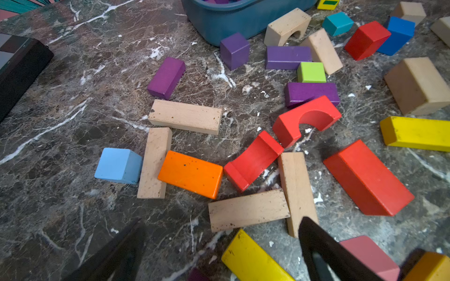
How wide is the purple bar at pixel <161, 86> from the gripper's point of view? 3 centimeters
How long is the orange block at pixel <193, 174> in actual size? 6 centimeters
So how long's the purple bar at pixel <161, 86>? 6 centimeters
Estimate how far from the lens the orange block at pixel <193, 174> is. 15 centimeters
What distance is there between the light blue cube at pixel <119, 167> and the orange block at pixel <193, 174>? 7 centimeters
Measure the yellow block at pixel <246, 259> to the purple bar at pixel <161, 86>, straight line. 21 centimeters
